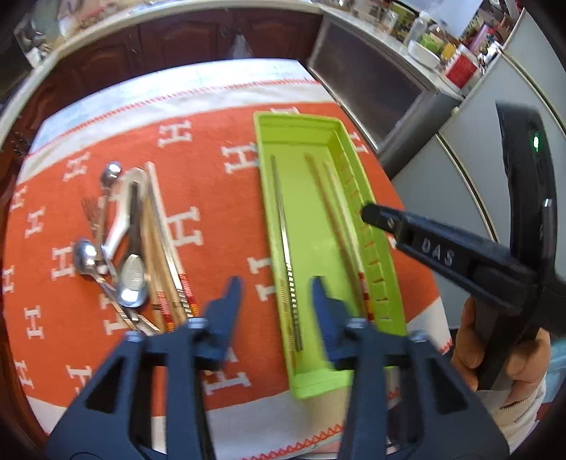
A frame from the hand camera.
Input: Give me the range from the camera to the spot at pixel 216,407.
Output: 0.167 meters
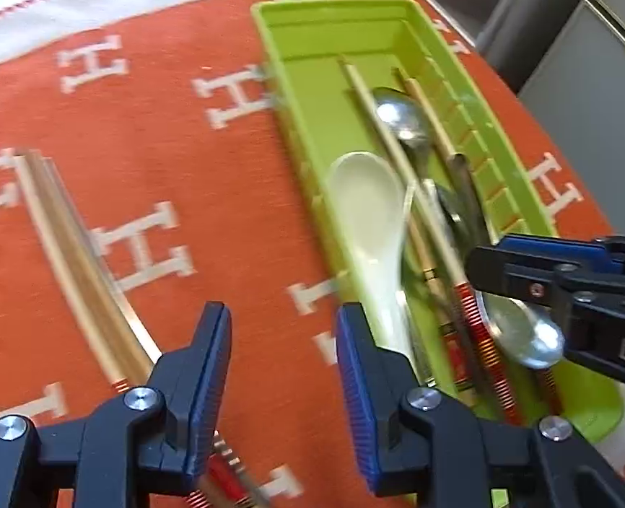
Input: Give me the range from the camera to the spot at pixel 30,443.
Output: 0.065 meters
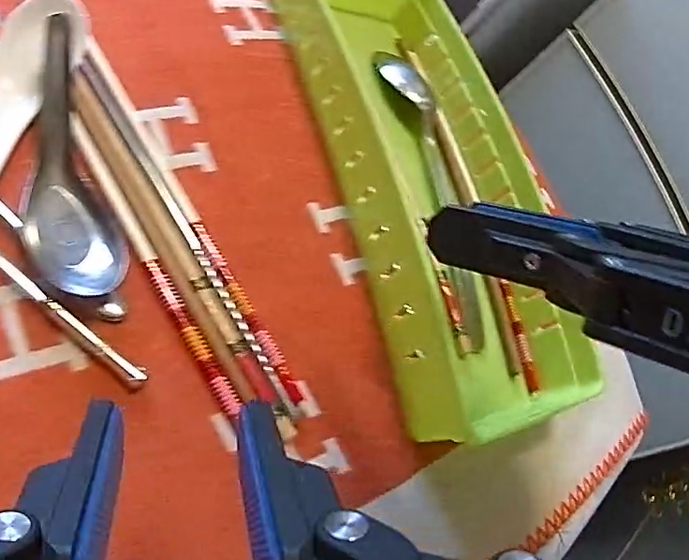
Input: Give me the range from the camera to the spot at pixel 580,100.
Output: 0.791 meters
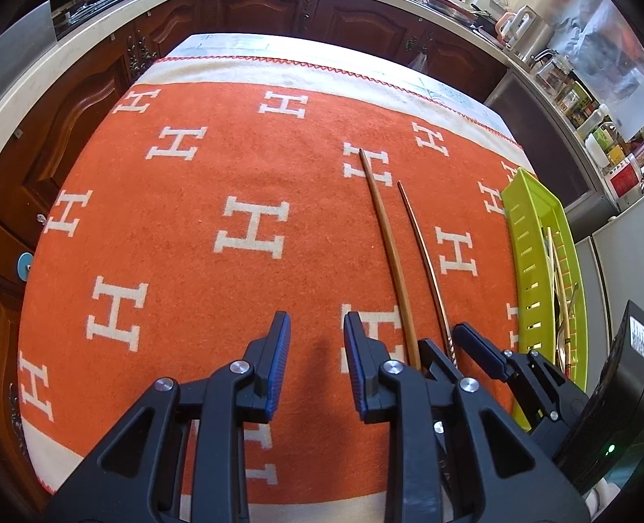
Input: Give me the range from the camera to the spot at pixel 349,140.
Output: 0.253 meters
